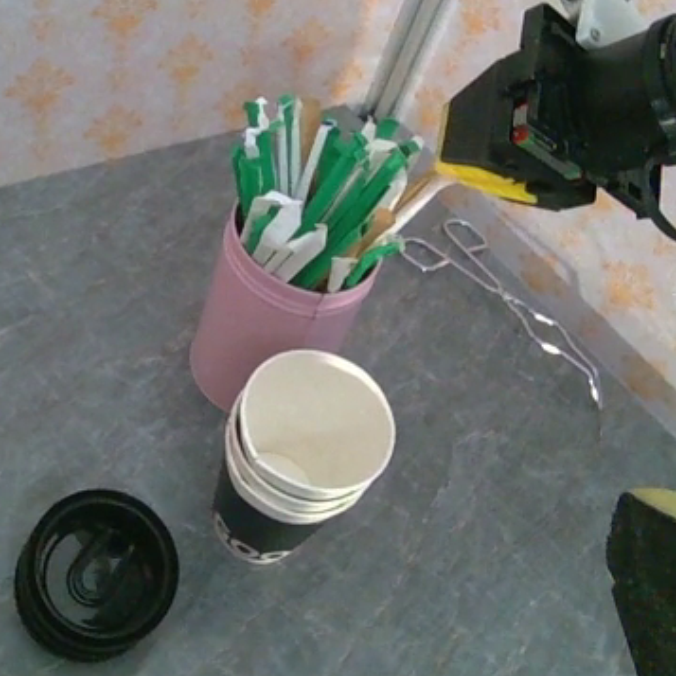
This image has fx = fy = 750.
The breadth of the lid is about 8.6 cm.
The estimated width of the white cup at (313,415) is 8.6 cm.
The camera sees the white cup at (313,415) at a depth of 45.2 cm.
